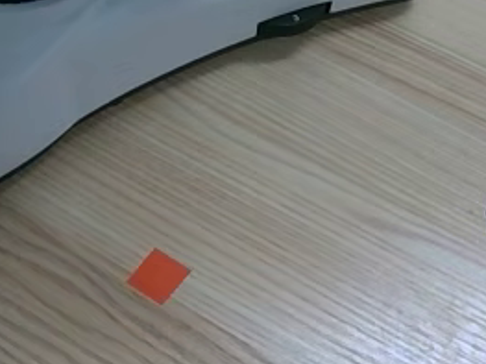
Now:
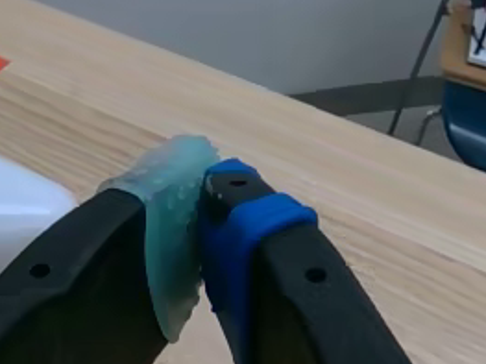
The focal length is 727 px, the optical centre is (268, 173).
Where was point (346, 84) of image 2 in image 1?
out of view
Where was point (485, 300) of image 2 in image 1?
out of view
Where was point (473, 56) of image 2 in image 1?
out of view
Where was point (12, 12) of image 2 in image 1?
out of view
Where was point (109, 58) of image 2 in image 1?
out of view
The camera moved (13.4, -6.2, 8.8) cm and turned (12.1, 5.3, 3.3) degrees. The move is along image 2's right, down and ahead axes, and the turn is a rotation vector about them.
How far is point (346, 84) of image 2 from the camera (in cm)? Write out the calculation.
In image 1: out of view, so can't triangulate
Depth by eye ≈ 152.3 cm
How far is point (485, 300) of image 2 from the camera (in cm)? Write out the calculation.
In image 1: out of view, so can't triangulate
Depth by eye ≈ 36.6 cm
